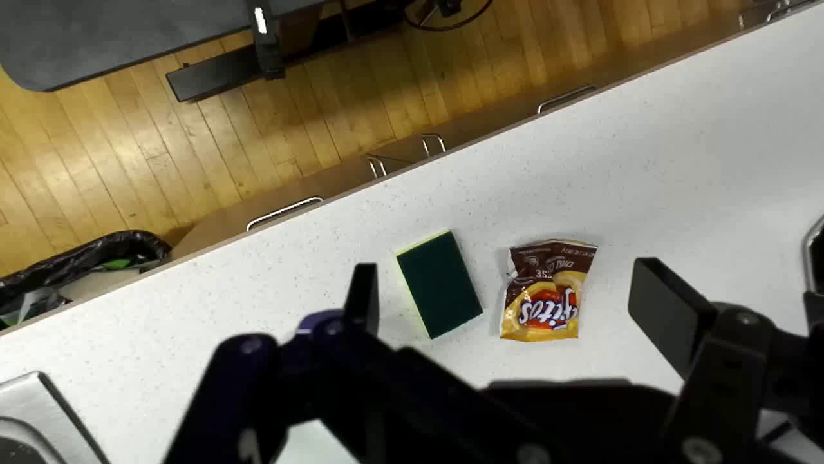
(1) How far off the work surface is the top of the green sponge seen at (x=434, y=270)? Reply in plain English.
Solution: It reaches 17 mm.
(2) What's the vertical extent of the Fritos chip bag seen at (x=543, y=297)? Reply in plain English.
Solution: Its top is 39 mm up.
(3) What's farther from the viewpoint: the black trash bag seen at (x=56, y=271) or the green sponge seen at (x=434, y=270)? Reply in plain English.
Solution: Looks like the black trash bag.
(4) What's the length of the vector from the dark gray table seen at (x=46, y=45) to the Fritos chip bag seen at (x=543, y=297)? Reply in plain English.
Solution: It comes to 591 mm.
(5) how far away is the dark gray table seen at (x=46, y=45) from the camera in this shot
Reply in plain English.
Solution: About 468 mm.
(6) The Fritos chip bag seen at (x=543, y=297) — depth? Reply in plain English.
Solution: Somewhere near 560 mm.
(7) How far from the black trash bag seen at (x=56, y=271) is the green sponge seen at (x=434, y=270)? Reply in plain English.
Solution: Around 694 mm.
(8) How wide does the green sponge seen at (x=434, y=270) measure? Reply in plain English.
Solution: Looks like 69 mm.
